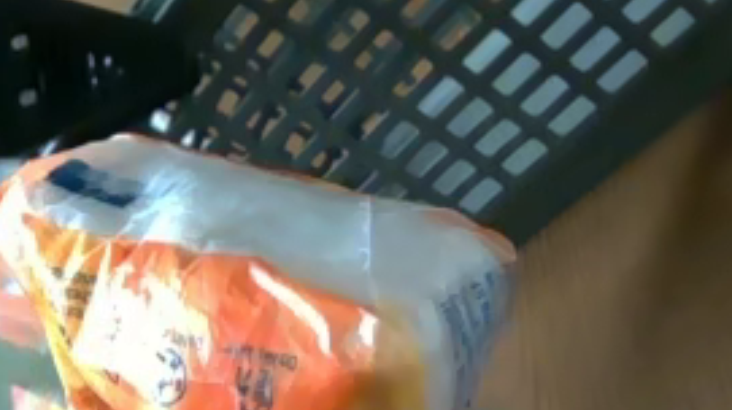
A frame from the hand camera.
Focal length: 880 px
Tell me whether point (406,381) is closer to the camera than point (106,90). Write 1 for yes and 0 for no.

1

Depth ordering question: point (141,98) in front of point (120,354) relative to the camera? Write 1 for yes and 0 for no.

0

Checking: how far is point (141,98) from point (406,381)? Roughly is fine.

338 millimeters

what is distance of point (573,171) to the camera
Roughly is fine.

540 millimeters

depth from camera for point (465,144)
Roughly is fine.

518 millimeters

